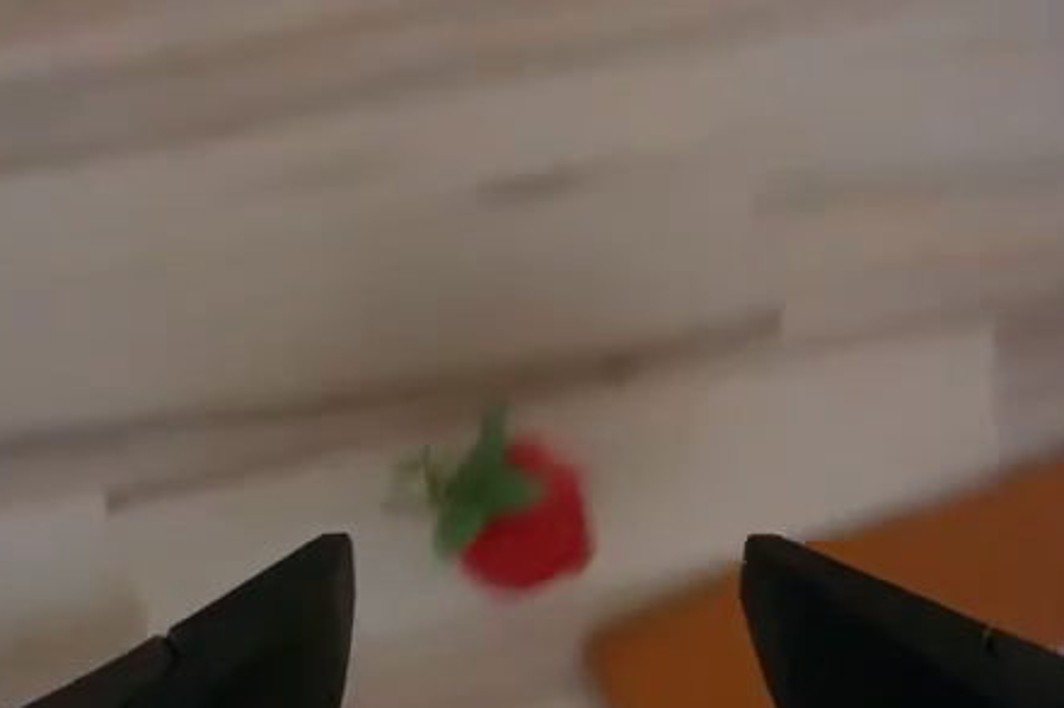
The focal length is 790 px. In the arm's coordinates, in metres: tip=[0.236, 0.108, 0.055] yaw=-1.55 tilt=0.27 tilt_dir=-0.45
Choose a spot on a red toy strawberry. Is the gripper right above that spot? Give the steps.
Red toy strawberry: pixel (506, 498)
Where the gripper would land: (506, 516)
Offset right in the picture ≈ 0.000 m
Offset up in the picture ≈ 0.003 m
Picture right, in the arm's axes = (cos(yaw), sin(yaw)) = (cos(-1.55), sin(-1.55)) = (0.021, -1.000)
Picture up, in the arm's axes = (-sin(yaw), cos(yaw)) = (1.000, 0.021)
Move = offset right × picture right + offset up × picture up = 0.000 × (0.021, -1.000) + 0.003 × (1.000, 0.021) = (0.003, 0.000) m
New position = tip + move = (0.236, 0.108) + (0.003, 0.000) = (0.239, 0.108) m
Length of the move = √(0.003² + 0.000²) = 0.003 m
Lined up (within 0.02 m)? 0.003 < 0.02, so yes
